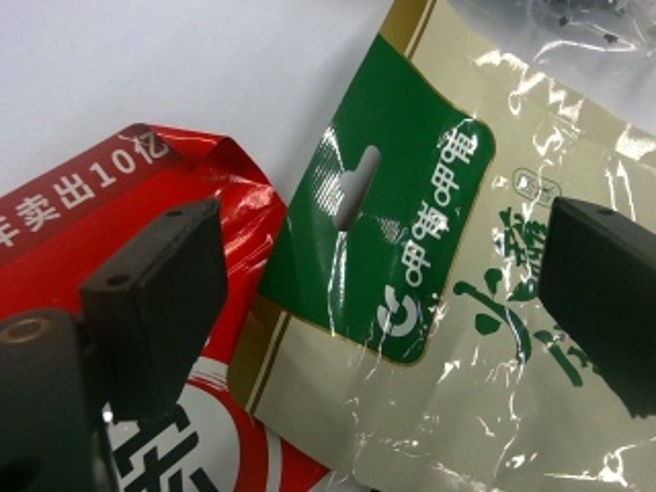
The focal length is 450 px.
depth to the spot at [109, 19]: 0.14 m
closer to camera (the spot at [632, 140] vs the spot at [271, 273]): The spot at [271, 273]
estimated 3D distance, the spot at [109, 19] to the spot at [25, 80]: 0.03 m
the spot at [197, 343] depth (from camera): 0.09 m
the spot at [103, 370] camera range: 0.07 m
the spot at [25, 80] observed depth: 0.14 m
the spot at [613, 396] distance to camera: 0.12 m
